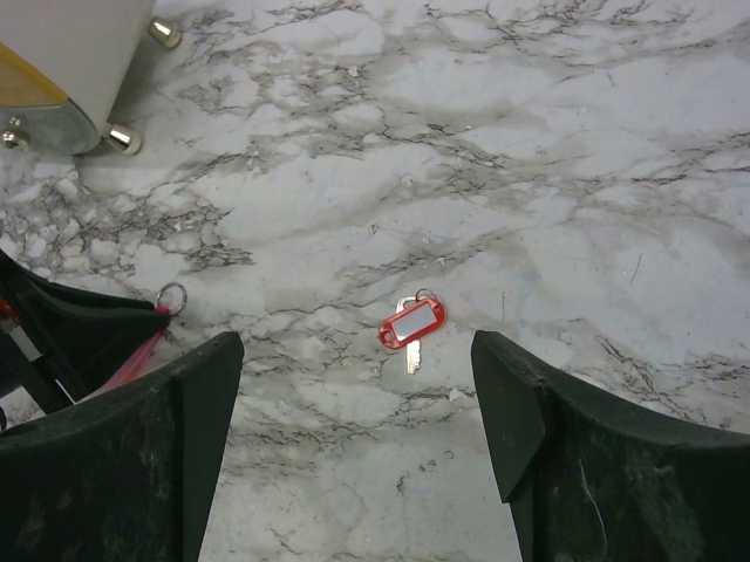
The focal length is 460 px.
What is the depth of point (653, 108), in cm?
30.8
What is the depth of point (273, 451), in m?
0.32
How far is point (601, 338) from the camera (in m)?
0.28
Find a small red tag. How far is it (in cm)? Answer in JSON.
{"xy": [410, 324], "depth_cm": 31.4}
